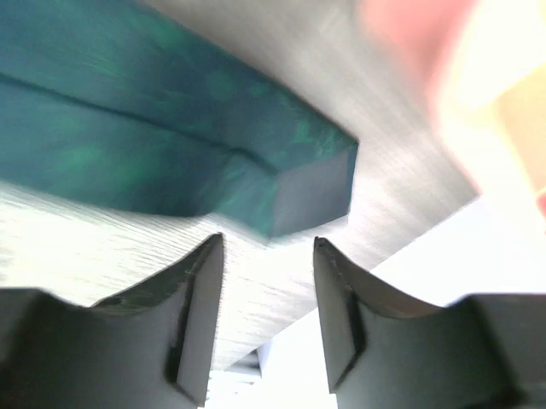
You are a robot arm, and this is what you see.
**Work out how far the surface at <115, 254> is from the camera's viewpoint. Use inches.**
Maybe 8.1 in.

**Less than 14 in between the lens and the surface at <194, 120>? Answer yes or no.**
yes

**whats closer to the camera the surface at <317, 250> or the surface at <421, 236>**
The surface at <317, 250> is nearer.

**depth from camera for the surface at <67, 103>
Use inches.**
Around 5.6 in.

